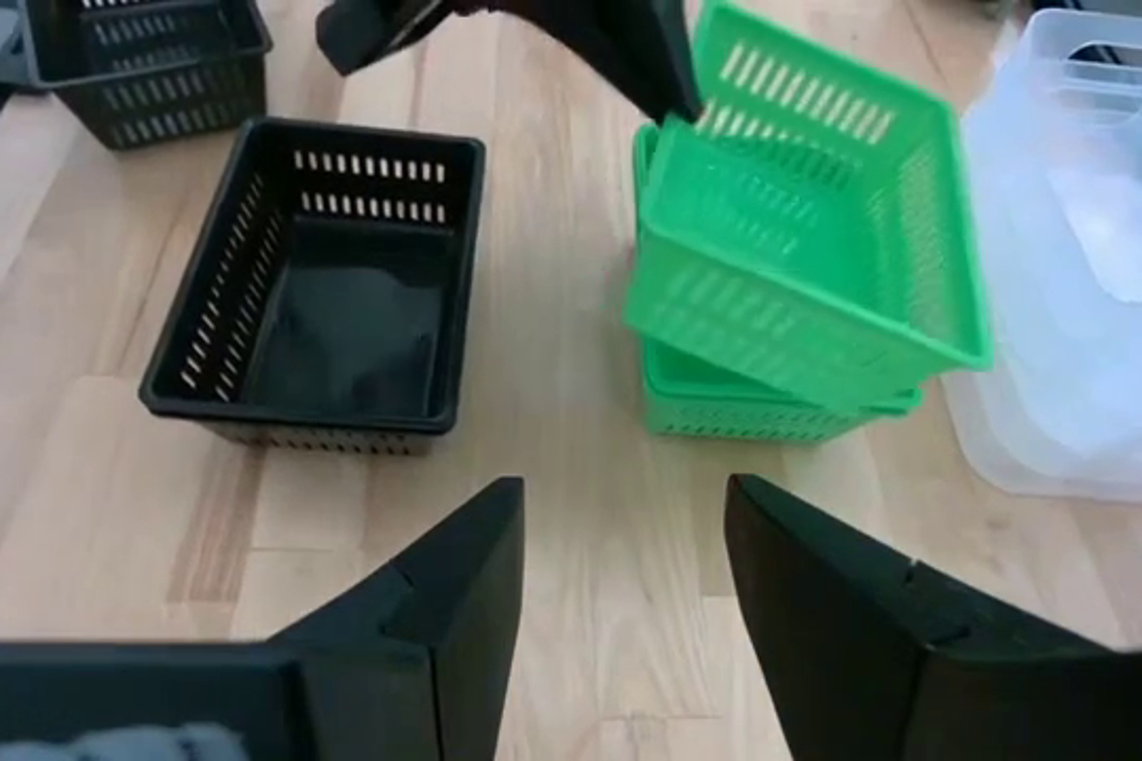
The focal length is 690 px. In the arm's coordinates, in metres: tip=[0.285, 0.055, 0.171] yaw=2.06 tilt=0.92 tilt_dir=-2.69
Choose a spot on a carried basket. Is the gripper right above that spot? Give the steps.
Carried basket: at (806, 201)
Spot straight below the gripper: (564, 682)
Error right in the image ≈ 0.098 m
Error up in the image ≈ 0.180 m
Image right, in the arm's axes = (cos(yaw), sin(yaw)) = (cos(2.06), sin(2.06)) = (-0.470, 0.883)
Image up, in the arm's axes = (-sin(yaw), cos(yaw)) = (-0.883, -0.470)
Move = error right · image right + error up · image up = 0.098 · (-0.470, 0.883) + 0.180 · (-0.883, -0.470) = (-0.205, 0.002) m
Goal = tip + move = (0.285, 0.055) + (-0.205, 0.002) = (0.080, 0.057) m
Distance to move = √((-0.205)² + 0.002²) = 0.205 m
Lined up (within 0.02 m)? 0.205 ≥ 0.02, so no
